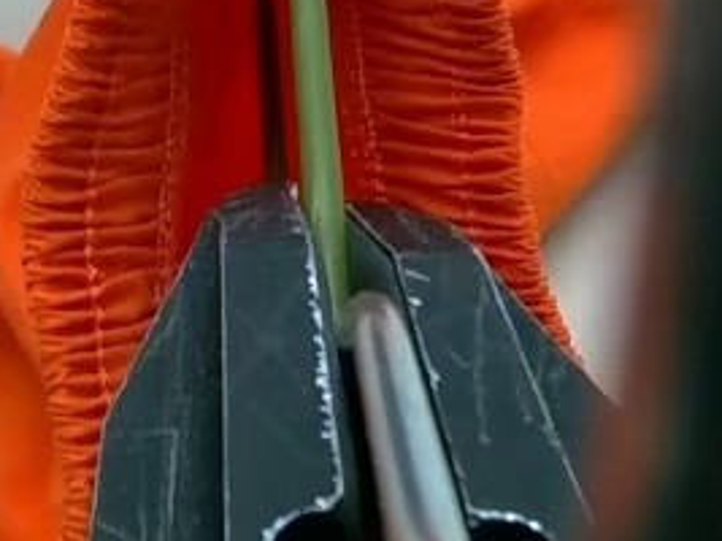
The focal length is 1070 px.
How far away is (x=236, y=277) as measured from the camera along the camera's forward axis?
0.076m

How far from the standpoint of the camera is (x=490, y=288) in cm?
8.1

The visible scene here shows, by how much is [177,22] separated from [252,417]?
54mm

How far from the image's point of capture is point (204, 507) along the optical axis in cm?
6.2

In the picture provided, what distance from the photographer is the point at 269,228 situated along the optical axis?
8.3cm

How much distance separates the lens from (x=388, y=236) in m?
0.085

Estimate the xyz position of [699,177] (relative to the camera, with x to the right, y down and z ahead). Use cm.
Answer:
(2.7, -0.8, 8.8)

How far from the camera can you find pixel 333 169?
3.81 inches

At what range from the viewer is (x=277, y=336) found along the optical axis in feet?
0.232

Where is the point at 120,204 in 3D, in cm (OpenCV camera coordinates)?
(-2.5, -0.7, 11.0)

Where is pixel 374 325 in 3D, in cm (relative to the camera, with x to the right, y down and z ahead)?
(0.1, 0.4, 7.7)

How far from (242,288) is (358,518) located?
0.018m

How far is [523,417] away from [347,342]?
14mm

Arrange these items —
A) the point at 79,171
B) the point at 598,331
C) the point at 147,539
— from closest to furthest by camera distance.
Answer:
the point at 147,539 → the point at 79,171 → the point at 598,331

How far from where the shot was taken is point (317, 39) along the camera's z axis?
0.337 feet

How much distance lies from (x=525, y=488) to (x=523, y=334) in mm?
14

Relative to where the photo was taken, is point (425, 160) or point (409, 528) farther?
point (425, 160)

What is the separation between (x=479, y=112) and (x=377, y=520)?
0.066 m

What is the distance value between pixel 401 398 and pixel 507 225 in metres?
0.058

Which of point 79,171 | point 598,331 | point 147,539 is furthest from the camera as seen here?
point 598,331

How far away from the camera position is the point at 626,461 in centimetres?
7.1

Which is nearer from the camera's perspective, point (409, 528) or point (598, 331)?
point (409, 528)

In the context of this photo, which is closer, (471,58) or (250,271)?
(250,271)
